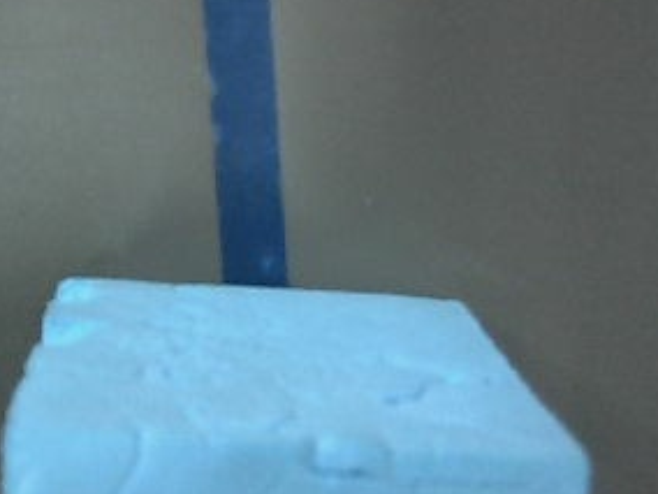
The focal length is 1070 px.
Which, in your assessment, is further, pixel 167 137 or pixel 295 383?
pixel 167 137

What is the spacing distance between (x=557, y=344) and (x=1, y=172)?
90 millimetres

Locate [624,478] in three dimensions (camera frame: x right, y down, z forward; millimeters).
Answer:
(46, 36, 181)

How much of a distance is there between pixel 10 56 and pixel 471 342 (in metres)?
0.078

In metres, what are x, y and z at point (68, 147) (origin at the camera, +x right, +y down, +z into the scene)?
(-0.039, -0.015, 0.158)

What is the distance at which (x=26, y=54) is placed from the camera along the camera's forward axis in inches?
6.07

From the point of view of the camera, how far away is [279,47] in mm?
158

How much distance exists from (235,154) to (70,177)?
25mm

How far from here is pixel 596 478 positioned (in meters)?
0.180

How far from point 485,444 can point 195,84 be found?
7.2cm

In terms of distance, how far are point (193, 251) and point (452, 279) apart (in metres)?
0.040

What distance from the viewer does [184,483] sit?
108 millimetres

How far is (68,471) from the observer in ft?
0.348

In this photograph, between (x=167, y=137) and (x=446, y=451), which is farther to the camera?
(x=167, y=137)

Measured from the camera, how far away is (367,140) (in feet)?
0.536

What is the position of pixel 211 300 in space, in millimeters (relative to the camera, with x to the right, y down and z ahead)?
(-16, 7, 149)

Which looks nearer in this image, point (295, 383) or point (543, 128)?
point (295, 383)

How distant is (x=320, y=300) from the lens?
0.517 feet

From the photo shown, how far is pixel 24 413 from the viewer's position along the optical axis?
10.8cm

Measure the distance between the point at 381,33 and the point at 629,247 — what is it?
50 millimetres

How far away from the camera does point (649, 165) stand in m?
0.169
